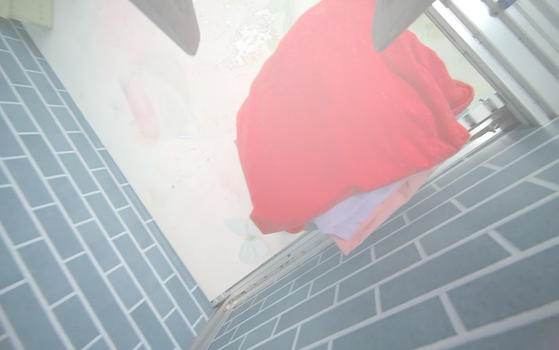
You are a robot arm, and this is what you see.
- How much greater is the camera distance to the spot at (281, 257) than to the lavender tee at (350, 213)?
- 19.5 cm
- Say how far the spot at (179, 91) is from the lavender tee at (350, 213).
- 43.6 cm
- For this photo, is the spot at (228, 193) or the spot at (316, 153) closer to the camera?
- the spot at (316, 153)
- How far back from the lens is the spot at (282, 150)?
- 25.3 cm
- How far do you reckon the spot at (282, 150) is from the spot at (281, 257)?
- 28.0 cm
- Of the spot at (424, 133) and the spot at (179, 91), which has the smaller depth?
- the spot at (424, 133)
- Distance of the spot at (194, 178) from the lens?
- 47.0 cm
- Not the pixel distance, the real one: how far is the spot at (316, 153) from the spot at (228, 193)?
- 27.3 cm
